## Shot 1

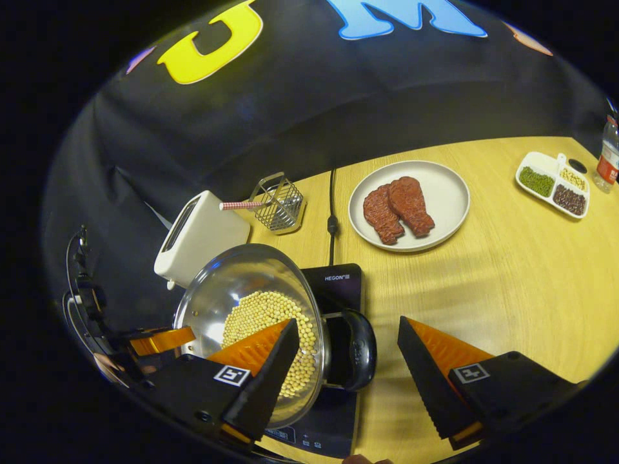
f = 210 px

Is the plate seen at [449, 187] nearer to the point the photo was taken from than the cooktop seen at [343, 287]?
No.
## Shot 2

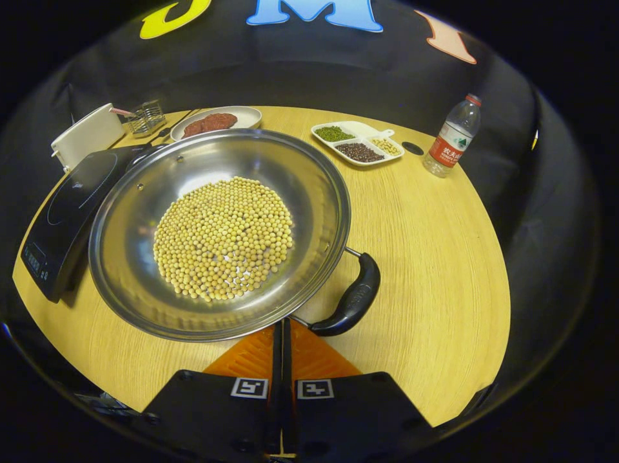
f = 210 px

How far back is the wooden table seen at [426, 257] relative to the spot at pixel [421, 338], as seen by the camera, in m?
0.062
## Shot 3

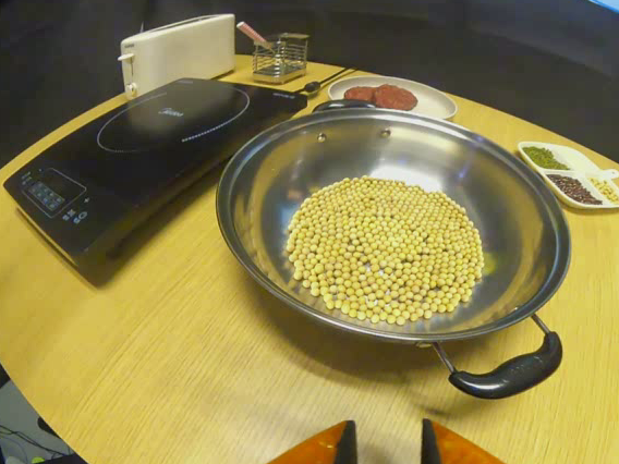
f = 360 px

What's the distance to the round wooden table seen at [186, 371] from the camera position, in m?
0.210
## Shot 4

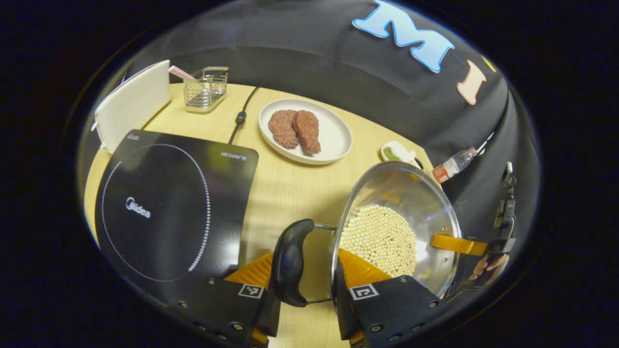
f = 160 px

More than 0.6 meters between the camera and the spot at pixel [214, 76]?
No.
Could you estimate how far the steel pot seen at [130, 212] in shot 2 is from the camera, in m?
0.172
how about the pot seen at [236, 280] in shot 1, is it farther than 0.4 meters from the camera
No.
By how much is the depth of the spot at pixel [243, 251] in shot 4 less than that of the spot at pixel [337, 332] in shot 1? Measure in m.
0.043
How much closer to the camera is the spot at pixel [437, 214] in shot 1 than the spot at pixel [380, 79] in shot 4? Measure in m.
0.105
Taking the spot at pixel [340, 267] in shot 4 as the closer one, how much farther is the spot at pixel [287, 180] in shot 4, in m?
0.163
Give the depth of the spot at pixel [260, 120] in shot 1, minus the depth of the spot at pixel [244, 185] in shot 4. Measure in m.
0.280
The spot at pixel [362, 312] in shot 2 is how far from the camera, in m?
0.137
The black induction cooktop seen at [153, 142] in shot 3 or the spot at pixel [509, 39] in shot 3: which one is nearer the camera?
black induction cooktop seen at [153, 142] in shot 3
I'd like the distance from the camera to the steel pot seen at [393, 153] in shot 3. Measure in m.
0.356
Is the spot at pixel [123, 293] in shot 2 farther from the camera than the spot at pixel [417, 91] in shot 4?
No.
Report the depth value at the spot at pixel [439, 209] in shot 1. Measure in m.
0.299
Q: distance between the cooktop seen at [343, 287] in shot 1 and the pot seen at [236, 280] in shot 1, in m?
0.160
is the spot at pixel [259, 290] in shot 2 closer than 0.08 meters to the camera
No.
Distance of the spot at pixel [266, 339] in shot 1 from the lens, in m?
0.118
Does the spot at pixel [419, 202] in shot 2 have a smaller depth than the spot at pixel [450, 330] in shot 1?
No.
